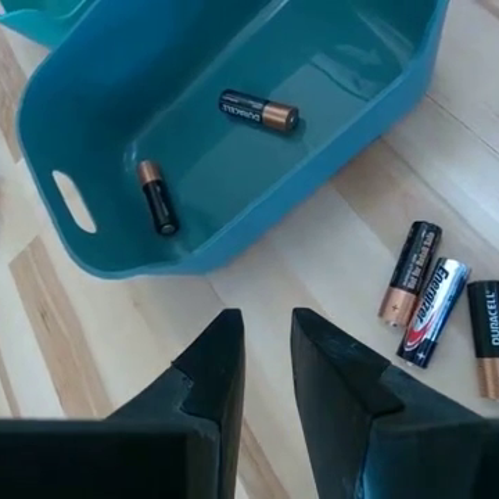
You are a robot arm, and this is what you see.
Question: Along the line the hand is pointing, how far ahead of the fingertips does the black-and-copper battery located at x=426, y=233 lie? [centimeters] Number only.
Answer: 10.0

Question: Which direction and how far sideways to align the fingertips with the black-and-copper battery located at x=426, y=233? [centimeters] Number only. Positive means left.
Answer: -8.2

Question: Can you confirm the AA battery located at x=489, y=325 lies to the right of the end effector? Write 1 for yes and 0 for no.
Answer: 1

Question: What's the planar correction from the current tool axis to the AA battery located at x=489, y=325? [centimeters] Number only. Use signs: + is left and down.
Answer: (-10.1, 3.7)

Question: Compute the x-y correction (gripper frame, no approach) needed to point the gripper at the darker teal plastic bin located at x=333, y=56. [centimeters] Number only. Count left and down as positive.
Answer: (-5.2, -7.1)

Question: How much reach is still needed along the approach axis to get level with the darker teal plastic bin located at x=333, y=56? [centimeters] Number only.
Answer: 18.2

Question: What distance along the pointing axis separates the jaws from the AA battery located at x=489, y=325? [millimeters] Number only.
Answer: 68

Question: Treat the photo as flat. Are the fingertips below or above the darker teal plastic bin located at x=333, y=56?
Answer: below

